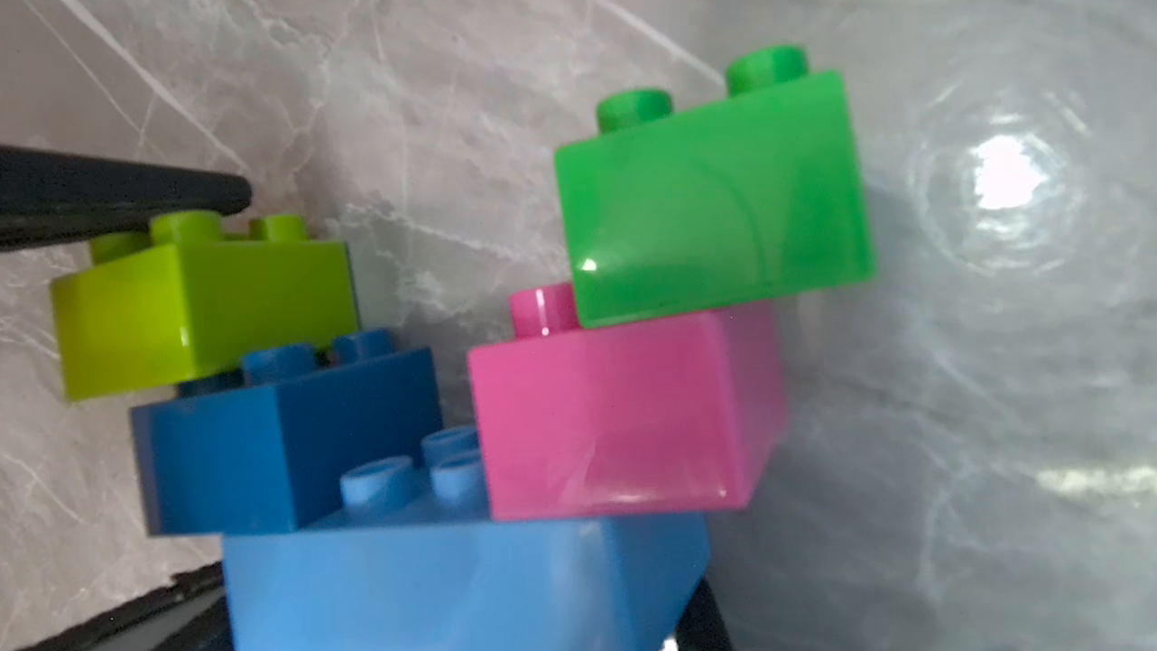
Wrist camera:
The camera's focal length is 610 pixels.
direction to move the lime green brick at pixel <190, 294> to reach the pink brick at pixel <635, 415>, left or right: right
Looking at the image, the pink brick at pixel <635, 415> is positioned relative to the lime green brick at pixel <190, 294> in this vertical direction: down.
